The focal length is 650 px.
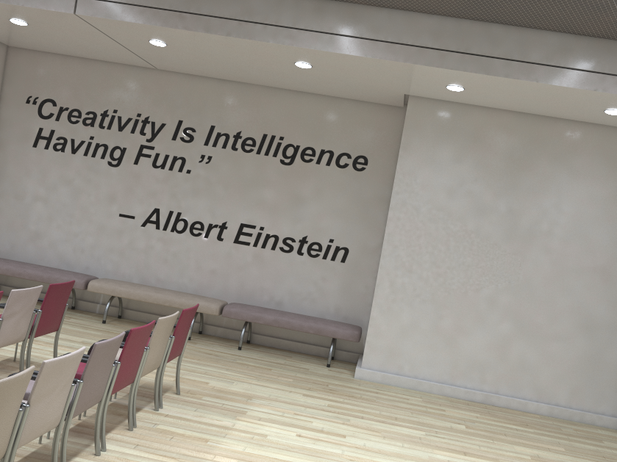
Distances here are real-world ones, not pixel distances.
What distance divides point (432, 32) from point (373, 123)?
2525 mm

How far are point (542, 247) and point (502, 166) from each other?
1074 millimetres

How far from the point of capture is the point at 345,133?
348 inches

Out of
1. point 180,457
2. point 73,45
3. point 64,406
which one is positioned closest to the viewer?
point 64,406

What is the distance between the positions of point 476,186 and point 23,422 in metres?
5.76

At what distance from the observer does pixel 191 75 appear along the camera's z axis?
912 centimetres

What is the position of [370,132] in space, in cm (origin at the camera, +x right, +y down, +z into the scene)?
(83, -133, 879)

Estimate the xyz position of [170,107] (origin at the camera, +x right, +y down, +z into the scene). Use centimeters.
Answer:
(-191, -171, 916)

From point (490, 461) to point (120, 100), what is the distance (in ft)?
22.2

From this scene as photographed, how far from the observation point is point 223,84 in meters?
9.06

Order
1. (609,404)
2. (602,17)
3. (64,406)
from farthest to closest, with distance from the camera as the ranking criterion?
(609,404) > (602,17) > (64,406)

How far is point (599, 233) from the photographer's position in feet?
24.9

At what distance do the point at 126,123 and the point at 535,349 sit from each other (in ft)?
20.4

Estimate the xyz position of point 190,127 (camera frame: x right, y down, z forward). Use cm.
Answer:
(-163, -143, 913)

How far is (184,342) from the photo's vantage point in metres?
6.06

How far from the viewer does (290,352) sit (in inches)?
345

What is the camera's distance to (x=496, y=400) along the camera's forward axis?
7691 mm

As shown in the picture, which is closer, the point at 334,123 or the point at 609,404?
the point at 609,404

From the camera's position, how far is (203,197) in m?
9.11

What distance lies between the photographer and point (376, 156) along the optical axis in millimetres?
8779

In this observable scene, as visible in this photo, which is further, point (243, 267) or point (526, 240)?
point (243, 267)

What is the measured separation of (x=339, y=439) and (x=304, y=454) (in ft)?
1.87

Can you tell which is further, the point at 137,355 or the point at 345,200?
the point at 345,200
